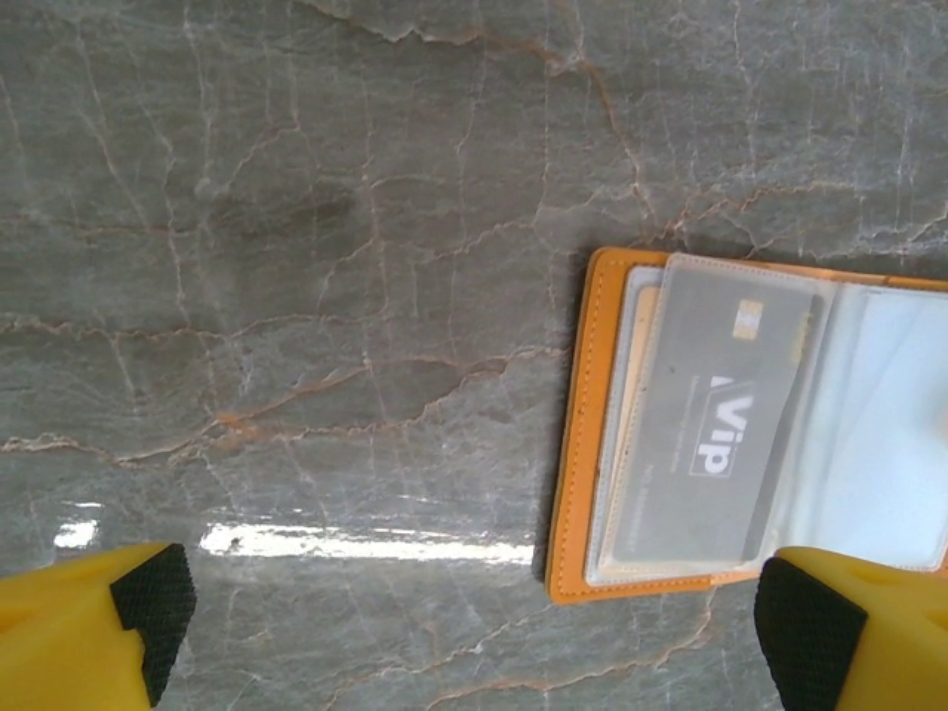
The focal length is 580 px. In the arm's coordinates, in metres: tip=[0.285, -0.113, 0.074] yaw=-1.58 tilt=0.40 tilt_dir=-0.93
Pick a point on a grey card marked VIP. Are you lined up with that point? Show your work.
Grey card marked VIP: pixel (716, 433)
Where the gripper would land: (397, 441)
Offset right in the image ≈ 0.092 m
Offset up in the image ≈ -0.006 m
Image right, in the arm's axes = (cos(yaw), sin(yaw)) = (cos(-1.58), sin(-1.58)) = (-0.009, -1.000)
Image up, in the arm's axes = (-sin(yaw), cos(yaw)) = (1.000, -0.009)
Move = offset right × image right + offset up × image up = 0.092 × (-0.009, -1.000) + (-0.006) × (1.000, -0.009) = (-0.007, -0.092) m
Goal = tip + move = (0.285, -0.113) + (-0.007, -0.092) = (0.278, -0.205) m
Length of the move = √((-0.007)² + (-0.092)²) = 0.092 m
Lined up (within 0.02 m)? 0.092 ≥ 0.02, so no
